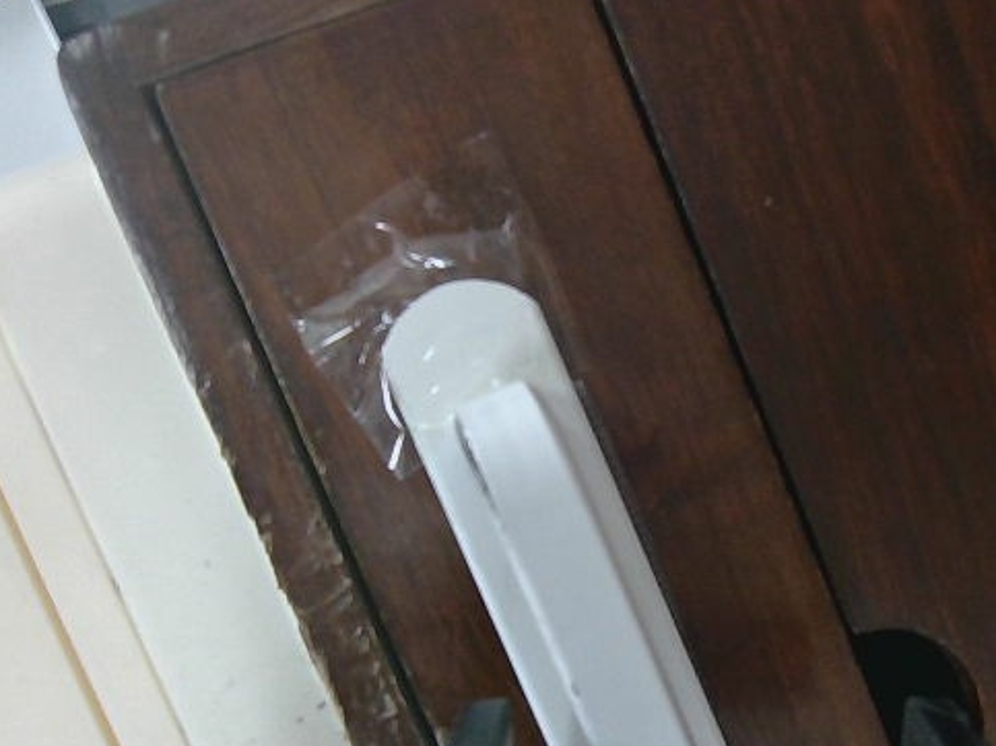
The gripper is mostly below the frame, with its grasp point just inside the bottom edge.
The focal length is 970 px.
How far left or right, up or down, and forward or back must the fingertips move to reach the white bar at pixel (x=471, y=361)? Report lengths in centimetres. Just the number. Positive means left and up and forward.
4.0, 5.8, 1.7
